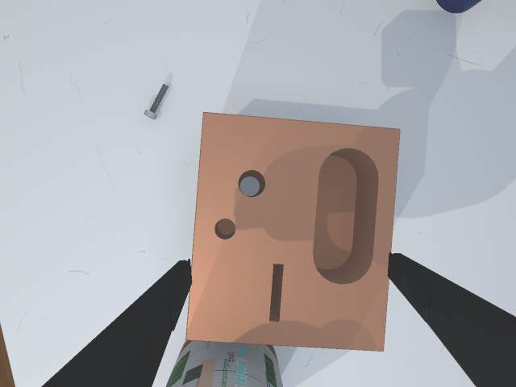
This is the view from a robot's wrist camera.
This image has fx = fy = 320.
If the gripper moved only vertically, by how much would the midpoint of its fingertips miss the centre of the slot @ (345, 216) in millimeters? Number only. 35
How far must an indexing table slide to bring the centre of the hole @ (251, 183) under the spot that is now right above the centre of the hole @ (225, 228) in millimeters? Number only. 24
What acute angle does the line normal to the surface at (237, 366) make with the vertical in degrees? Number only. 90
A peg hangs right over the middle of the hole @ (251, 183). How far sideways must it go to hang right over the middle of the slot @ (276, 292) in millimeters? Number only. 52
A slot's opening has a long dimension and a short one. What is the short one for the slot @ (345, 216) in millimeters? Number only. 29
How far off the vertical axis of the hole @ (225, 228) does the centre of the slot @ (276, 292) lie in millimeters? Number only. 38
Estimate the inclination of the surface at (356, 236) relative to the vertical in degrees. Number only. 1
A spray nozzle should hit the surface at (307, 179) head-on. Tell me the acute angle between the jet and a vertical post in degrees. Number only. 0
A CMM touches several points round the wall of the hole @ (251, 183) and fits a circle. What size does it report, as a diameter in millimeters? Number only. 13
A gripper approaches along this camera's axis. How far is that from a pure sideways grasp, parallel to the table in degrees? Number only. 88
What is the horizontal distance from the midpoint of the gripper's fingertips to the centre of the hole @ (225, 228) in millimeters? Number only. 26
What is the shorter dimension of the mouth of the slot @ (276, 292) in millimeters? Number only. 5
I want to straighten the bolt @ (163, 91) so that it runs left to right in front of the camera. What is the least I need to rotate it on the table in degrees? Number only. 63
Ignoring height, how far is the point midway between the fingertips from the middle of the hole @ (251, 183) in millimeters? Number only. 32
